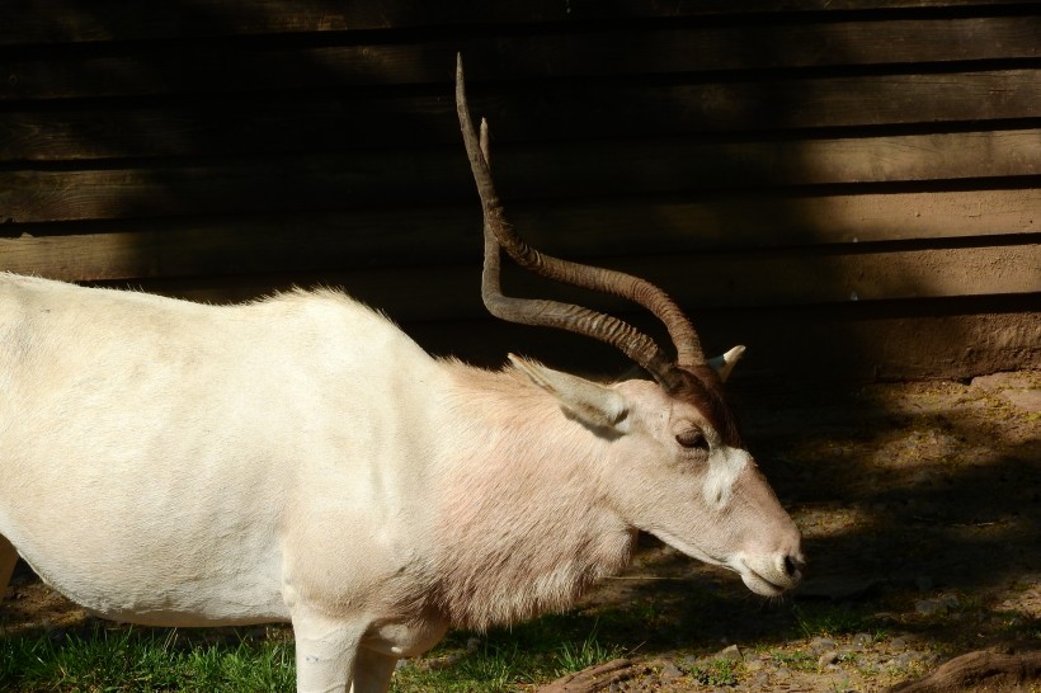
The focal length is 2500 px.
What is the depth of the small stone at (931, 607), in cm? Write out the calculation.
Endpoints: (915, 609), (947, 606)
True span: about 15.8 cm
Span in the image = sqrt((947 - 915)^2 + (609 - 606)^2) = 32 px
Depth = focal length * true span / span in the image = 2500 * 15.8 / 32 = 1234.4 cm
